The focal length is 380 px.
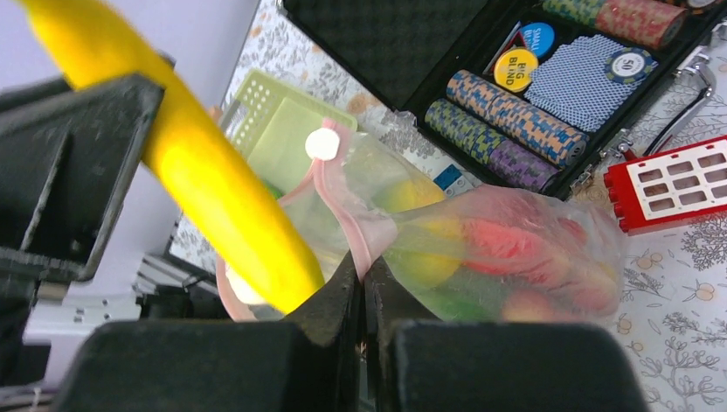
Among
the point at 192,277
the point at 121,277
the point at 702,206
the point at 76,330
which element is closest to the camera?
the point at 702,206

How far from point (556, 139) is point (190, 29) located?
80.6cm

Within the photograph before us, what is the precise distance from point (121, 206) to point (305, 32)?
0.347 meters

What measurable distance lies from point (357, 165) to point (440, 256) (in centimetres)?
6.1

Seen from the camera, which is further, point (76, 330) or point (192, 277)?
point (192, 277)

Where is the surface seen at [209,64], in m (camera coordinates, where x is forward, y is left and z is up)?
(0.885, 0.361, 0.331)

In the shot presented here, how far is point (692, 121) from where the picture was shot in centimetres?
35.8

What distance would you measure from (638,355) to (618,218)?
0.409 feet

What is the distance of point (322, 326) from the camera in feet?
0.250

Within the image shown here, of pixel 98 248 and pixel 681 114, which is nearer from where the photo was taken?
pixel 98 248

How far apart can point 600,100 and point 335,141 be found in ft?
1.101

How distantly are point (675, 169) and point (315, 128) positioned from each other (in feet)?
1.581

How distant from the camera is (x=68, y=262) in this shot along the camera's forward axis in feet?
0.490

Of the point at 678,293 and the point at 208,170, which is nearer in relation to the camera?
the point at 208,170

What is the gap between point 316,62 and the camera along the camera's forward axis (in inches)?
27.19

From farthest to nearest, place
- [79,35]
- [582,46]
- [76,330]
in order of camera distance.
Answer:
[76,330]
[582,46]
[79,35]

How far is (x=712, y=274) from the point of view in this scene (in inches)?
12.61

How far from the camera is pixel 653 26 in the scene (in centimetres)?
36.0

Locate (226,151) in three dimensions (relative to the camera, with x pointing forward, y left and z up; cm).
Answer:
(16.4, 5.9, 2.3)

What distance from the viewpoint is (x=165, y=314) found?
528mm

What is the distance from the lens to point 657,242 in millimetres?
346

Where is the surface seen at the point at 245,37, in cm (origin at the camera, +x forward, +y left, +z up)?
(88.8, 27.8, 39.6)

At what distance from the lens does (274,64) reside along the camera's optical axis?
0.764m
